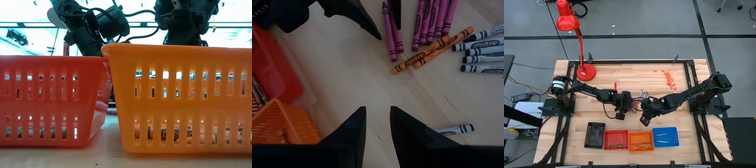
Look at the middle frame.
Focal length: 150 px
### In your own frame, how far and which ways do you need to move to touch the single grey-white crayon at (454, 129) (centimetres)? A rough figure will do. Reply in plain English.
Using the gripper's own axes, the move from the fingertips to the single grey-white crayon at (454, 129) is 10 centimetres to the right, 6 centimetres down and 6 centimetres forward.

